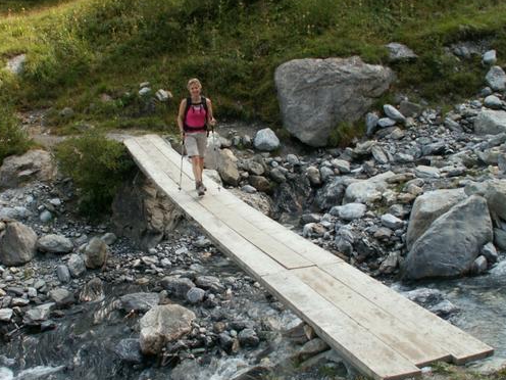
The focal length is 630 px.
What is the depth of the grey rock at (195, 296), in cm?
1003.9
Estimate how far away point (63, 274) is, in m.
11.719
